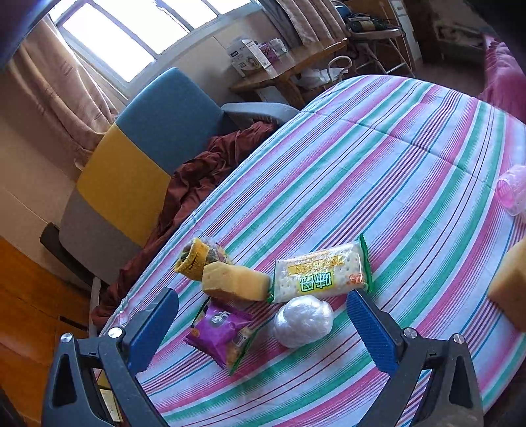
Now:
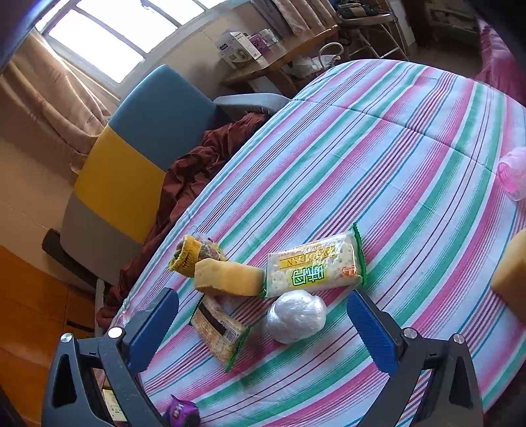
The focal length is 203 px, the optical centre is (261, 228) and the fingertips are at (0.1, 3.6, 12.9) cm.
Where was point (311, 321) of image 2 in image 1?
[320, 325]
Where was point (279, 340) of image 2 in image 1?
[285, 344]
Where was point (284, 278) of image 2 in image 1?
[292, 284]
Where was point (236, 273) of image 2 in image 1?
[245, 277]
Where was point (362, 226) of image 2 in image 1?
[368, 237]
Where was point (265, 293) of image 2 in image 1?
[273, 299]
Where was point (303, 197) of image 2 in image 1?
[312, 207]
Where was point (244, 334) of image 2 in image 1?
[250, 338]
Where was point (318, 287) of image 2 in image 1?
[325, 294]
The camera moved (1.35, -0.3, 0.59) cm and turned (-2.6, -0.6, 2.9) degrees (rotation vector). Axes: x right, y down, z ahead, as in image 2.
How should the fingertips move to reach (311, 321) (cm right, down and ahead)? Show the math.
Match in image 1: (320, 325)
Lens distortion: too large to triangulate
Estimated depth ≈ 14.3 cm
Right of the camera ≈ 3.9 cm
Down from the camera ≈ 7.2 cm
From the fingertips = (right, down, depth) - fingertips = (3.9, 7.2, 14.3) - (0.1, 3.6, 12.9) = (3.8, 3.6, 1.4) cm
Is that point where the fingertips would close? no
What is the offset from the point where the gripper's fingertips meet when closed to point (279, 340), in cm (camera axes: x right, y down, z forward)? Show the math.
Match in image 1: (285, 344)
Lens distortion: too large to triangulate
Estimated depth ≈ 16.8 cm
Right of the camera ≈ 1.6 cm
Down from the camera ≈ 10.4 cm
From the fingertips = (right, down, depth) - fingertips = (1.6, 10.4, 16.8) - (0.1, 3.6, 12.9) = (1.5, 6.8, 3.9) cm
Is that point where the fingertips would close? no
